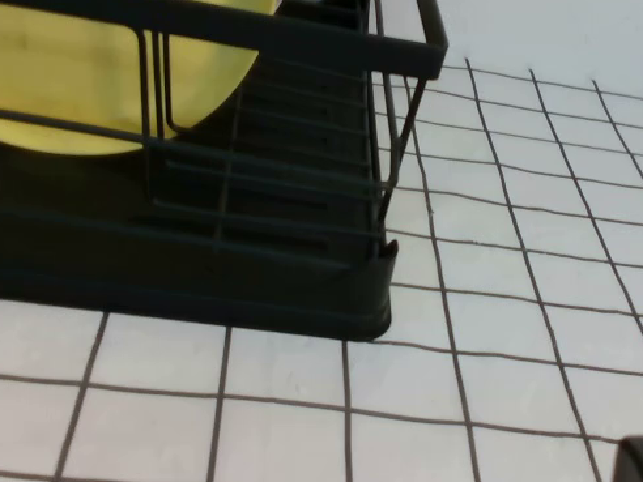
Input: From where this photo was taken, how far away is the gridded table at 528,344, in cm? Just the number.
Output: 38.3
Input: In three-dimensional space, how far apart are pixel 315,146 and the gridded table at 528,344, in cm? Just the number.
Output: 16.0
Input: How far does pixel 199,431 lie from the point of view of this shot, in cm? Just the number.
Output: 31.1
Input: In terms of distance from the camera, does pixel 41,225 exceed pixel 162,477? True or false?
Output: True
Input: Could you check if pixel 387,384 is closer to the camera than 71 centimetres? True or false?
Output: True
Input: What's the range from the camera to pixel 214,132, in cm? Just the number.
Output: 43.3
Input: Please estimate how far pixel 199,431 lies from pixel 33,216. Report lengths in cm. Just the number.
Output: 11.6
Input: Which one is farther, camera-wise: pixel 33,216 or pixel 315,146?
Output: pixel 315,146
